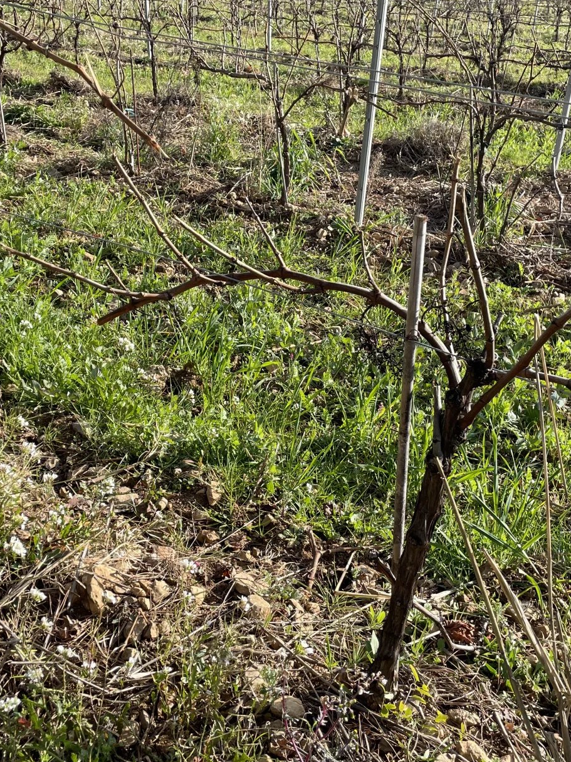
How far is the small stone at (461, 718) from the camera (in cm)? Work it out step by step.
Opposite edges: (447, 716), (480, 718)
Real size: about 7.7 cm
Size in the image = sqrt((480 - 447)^2 + (718 - 716)^2) = 33 px
Focal length: about 800 px
Distance from the camera = focal length * real size / size in the image = 800 * 7.7 / 33 = 186.7 cm
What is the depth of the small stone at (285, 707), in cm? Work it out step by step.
Opposite edges: (269, 708), (304, 708)
Real size: about 8.0 cm
Size in the image = 304 - 269 = 35 px
Distance from the camera = focal length * real size / size in the image = 800 * 8.0 / 35 = 182.9 cm
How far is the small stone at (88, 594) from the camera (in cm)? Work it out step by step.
Opposite edges: (91, 572), (91, 613)
Real size: about 10.3 cm
Size in the image = 613 - 572 = 41 px
Distance from the camera = focal length * real size / size in the image = 800 * 10.3 / 41 = 201.0 cm
